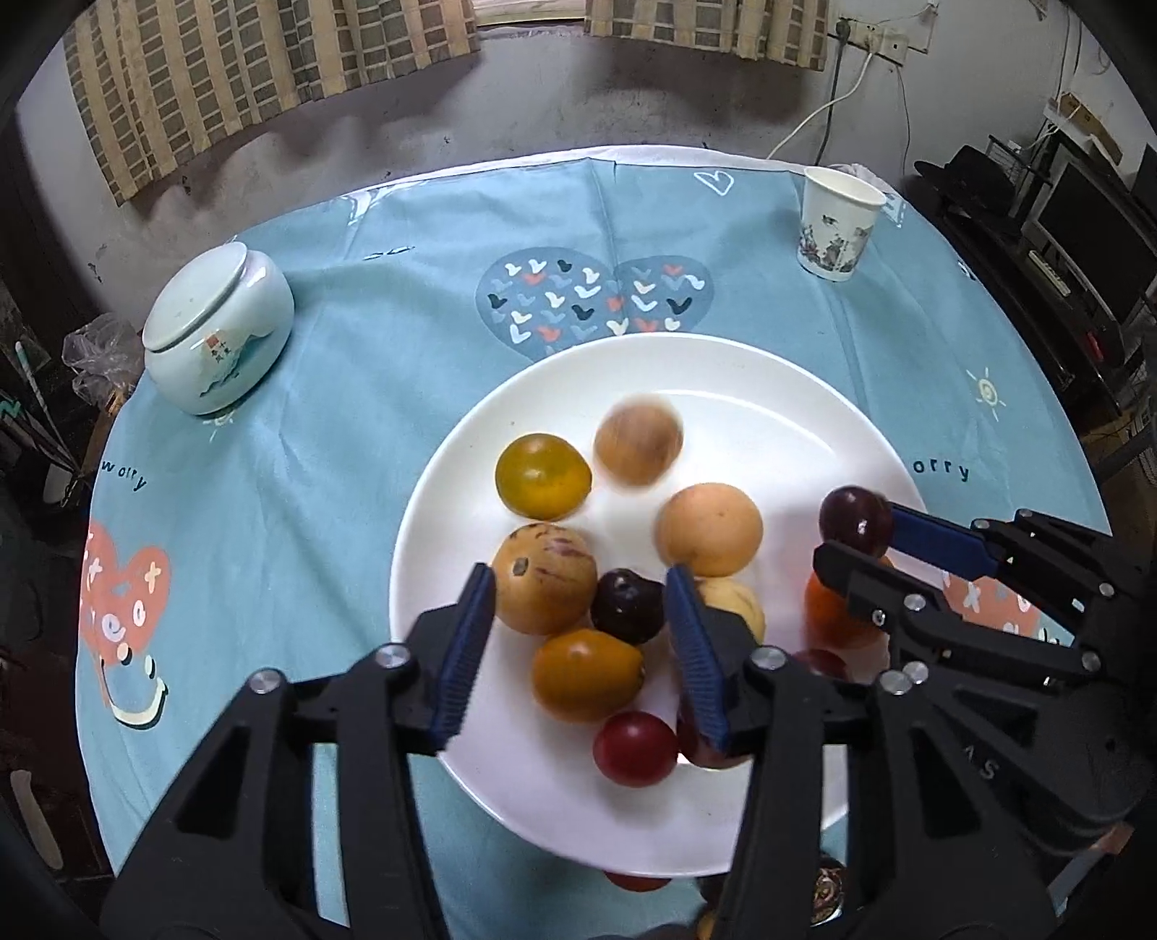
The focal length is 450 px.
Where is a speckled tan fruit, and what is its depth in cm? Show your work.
Position in the image: (641, 435)
Opposite edges: (607, 472), (670, 409)
Size in the image = sqrt((670 - 607)**2 + (472 - 409)**2) = 89 px
Actual size ~ 4.1 cm
Distance = focal length * actual size / size in the image = 450 * 4.1 / 89 = 20.7 cm
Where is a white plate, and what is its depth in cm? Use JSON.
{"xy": [765, 429], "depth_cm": 22.3}
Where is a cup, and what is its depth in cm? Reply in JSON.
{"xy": [841, 207], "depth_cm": 24.8}
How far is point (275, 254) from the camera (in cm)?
34.0
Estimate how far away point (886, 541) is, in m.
0.13
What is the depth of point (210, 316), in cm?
20.6
